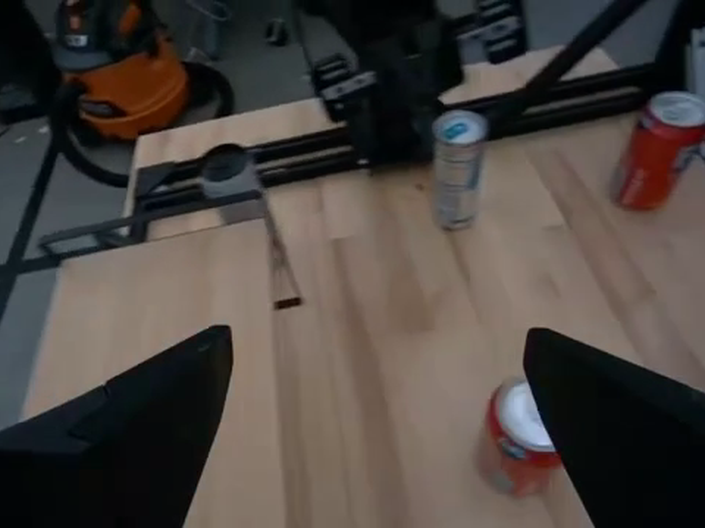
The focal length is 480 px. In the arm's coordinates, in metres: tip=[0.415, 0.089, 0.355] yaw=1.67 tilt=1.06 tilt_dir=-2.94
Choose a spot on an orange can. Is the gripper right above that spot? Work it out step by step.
Orange can: pixel (519, 459)
Spot straight below the gripper: below the picture
Offset right in the picture ≈ 0.063 m
Offset up in the picture ≈ 0.052 m
Picture right, in the arm's axes = (cos(yaw), sin(yaw)) = (cos(1.67), sin(1.67)) = (-0.099, 0.995)
Picture up, in the arm's axes = (-sin(yaw), cos(yaw)) = (-0.995, -0.099)
Move = offset right × picture right + offset up × picture up = 0.063 × (-0.099, 0.995) + 0.052 × (-0.995, -0.099) = (-0.058, 0.058) m
Target = tip + move = (0.415, 0.089) + (-0.058, 0.058) = (0.357, 0.147) m
Length of the move = √((-0.058)² + 0.058²) = 0.082 m
Lined up (within 0.02 m)? 0.082 ≥ 0.02, so no
